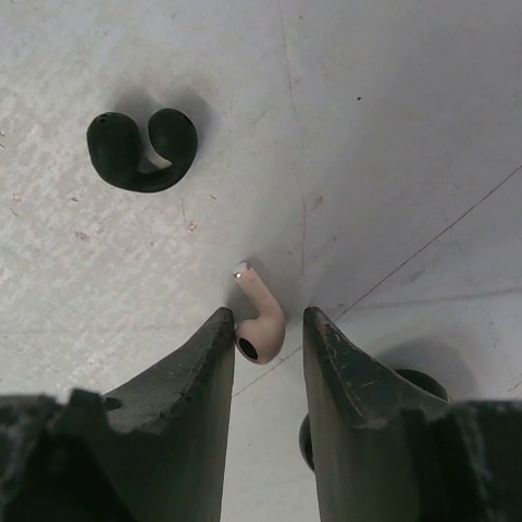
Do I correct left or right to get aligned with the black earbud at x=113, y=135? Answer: Left, that's it.
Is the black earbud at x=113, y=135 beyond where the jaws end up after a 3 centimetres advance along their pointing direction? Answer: No
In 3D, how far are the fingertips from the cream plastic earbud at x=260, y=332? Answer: 6 millimetres, roughly.
